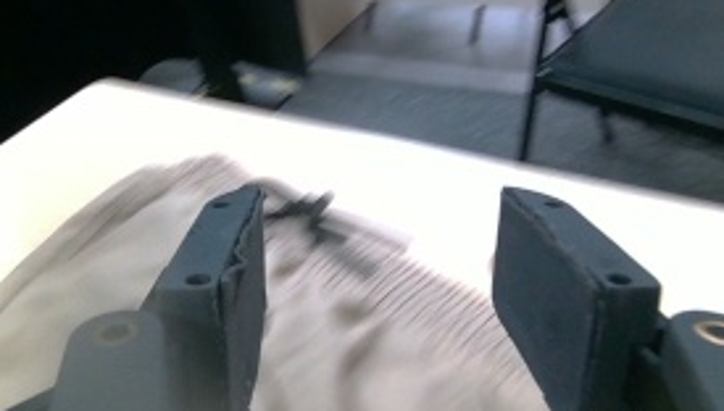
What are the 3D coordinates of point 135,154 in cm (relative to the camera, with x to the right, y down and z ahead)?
(-21.1, -4.8, 52.0)

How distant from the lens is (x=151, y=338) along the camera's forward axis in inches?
2.53

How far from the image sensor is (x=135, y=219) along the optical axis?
42.7 cm

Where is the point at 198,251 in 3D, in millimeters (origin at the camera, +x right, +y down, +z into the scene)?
(-23, 6, 78)

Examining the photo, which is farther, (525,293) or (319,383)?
(319,383)

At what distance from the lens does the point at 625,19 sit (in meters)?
1.027

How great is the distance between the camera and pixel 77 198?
0.481 meters

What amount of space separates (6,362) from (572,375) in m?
0.368

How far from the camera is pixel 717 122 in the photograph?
0.838m

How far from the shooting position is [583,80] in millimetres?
943

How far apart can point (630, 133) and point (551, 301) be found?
151.0cm

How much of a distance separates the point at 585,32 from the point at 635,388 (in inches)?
41.92

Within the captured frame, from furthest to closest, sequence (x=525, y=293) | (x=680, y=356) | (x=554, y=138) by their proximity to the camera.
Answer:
1. (x=554, y=138)
2. (x=525, y=293)
3. (x=680, y=356)

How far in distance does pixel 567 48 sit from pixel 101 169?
2.619 feet

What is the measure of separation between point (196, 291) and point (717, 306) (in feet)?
1.063

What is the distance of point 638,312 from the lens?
0.071 m

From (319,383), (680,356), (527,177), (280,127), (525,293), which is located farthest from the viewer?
(280,127)

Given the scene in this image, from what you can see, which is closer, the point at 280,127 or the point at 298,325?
the point at 298,325

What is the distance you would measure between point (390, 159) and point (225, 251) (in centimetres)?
37.9

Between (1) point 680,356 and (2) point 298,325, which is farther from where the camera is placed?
(2) point 298,325

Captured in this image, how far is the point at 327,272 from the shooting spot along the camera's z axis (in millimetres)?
376

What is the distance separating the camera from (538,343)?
0.290 ft

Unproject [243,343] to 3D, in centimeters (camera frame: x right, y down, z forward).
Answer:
(-1.7, 2.0, 8.1)
